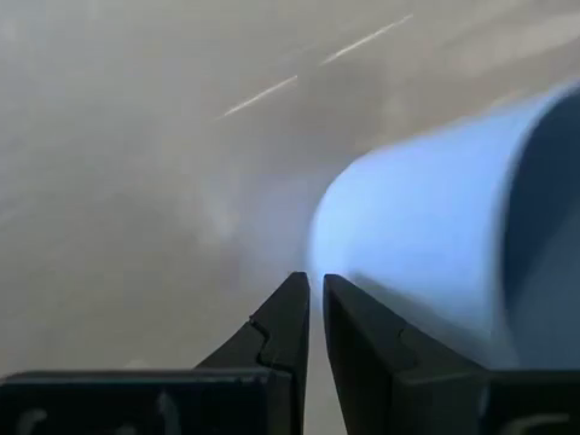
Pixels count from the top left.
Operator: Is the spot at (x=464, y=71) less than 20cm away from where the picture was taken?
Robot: no
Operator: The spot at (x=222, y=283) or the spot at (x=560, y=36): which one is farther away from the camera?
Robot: spot at (x=560, y=36)
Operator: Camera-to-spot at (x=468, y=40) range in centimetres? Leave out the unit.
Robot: 27.5
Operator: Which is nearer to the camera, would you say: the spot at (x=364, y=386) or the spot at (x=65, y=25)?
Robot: spot at (x=364, y=386)
